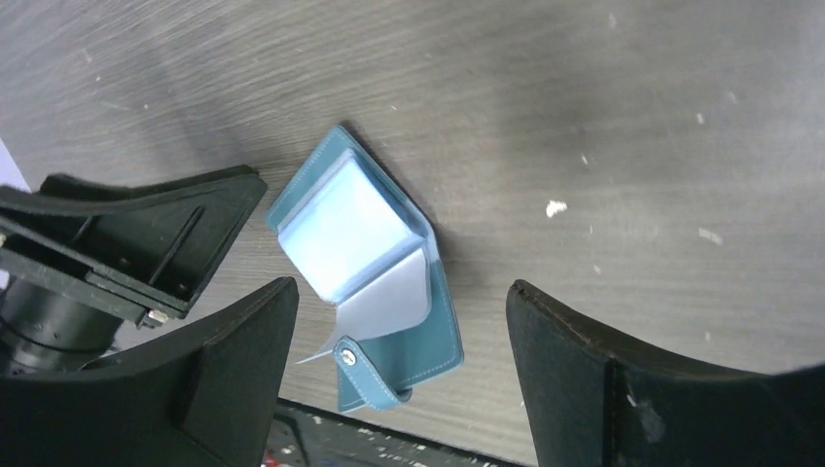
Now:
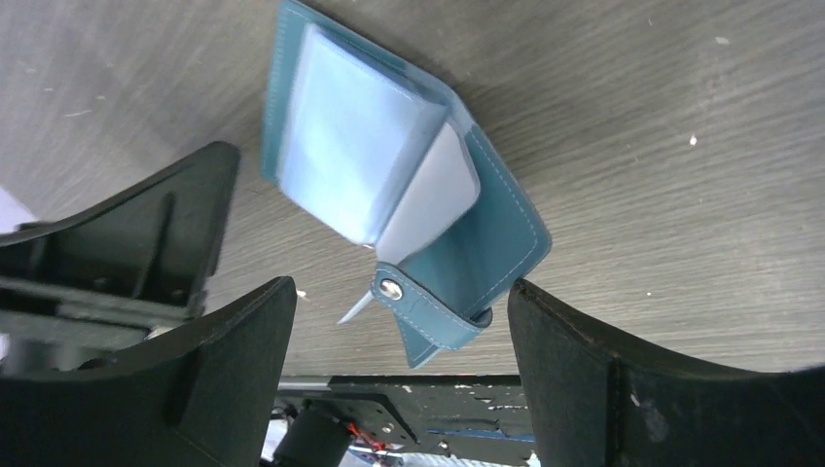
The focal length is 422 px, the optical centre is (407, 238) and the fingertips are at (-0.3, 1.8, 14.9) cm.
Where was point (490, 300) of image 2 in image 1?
[413, 382]
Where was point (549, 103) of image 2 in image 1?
[491, 260]
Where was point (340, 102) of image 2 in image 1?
[351, 205]
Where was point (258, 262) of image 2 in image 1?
[229, 277]
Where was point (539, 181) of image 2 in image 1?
[469, 304]
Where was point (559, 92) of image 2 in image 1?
[500, 257]
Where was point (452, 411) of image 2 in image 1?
[349, 449]
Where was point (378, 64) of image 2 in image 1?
[388, 193]
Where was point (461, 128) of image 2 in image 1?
[429, 257]
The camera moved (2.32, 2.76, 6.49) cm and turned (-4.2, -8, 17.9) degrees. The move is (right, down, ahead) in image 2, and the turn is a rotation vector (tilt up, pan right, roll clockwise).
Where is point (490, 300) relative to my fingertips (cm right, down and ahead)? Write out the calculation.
Match in image 1: (413, 382)
Lens distortion: small
Without the rotation = (413, 382) rotated by (4.2, 8, -17.9) degrees = (510, 333)
Parallax in y = 333 - 300 = 33 px
Pixels from centre = 333 - 238 = 95 px
Depth = (focal length · move down - pixels from centre · move ahead) / parallax = (422 · 2.76 - 95 · 6.49) / 33 = (1164.72 - 616.55) / 33 = 548.17 / 33 = 16.6 cm
Right of the camera = (x - centre x) · depth / focal length = (490 - 407) · 16.6 / 422 = 3.3 cm
Down from the camera = (y - centre y) · depth / focal length = (300 - 238) · 16.6 / 422 = 2.4 cm
Offset = (right, down, depth) - fingertips = (3.3, 2.4, 16.6) - (-0.3, 1.8, 14.9) = (3.6, 0.6, 1.7) cm
If I closed now, would that point be between the fingertips? maybe
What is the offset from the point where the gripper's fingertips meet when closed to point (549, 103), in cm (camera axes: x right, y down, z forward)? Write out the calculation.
Match in image 1: (491, 260)
Lens distortion: small
Without the rotation = (491, 260) rotated by (4.2, 8, -17.9) degrees = (552, 192)
Parallax in y = 192 - 103 = 89 px
Pixels from centre = 192 - 238 = -46 px
Depth = (focal length · move down - pixels from centre · move ahead) / parallax = (422 · 2.76 - (-46) · 6.49) / 89 = (1164.72 - (-298.54)) / 89 = 1463.26 / 89 = 16.4 cm
Right of the camera = (x - centre x) · depth / focal length = (549 - 407) · 16.4 / 422 = 5.5 cm
Down from the camera = (y - centre y) · depth / focal length = (103 - 238) · 16.4 / 422 = -5.2 cm
Offset = (right, down, depth) - fingertips = (5.5, -5.2, 16.4) - (-0.3, 1.8, 14.9) = (5.8, -7.0, 1.5) cm
If I closed now, would that point be between the fingertips? no
